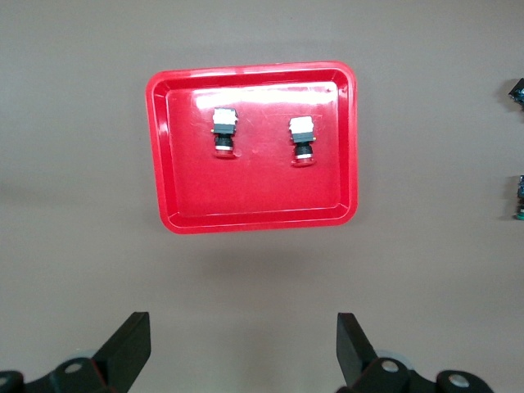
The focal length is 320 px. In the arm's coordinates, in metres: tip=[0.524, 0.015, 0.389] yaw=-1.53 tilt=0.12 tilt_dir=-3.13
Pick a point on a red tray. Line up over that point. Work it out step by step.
Red tray: pixel (250, 191)
Going straight down, the gripper lands at: (259, 188)
Offset right in the image ≈ -0.016 m
Offset up in the image ≈ -0.005 m
Image right, in the arm's axes = (cos(yaw), sin(yaw)) = (cos(-1.53), sin(-1.53)) = (0.041, -0.999)
Image up, in the arm's axes = (-sin(yaw), cos(yaw)) = (0.999, 0.041)
Move = offset right × image right + offset up × image up = -0.016 × (0.041, -0.999) + (-0.005) × (0.999, 0.041) = (-0.006, 0.016) m
Goal = tip + move = (0.524, 0.015) + (-0.006, 0.016) = (0.518, 0.031) m
Distance to move = √((-0.006)² + 0.016²) = 0.017 m
Lined up before moving (within 0.02 m)? 0.017 < 0.02, so yes
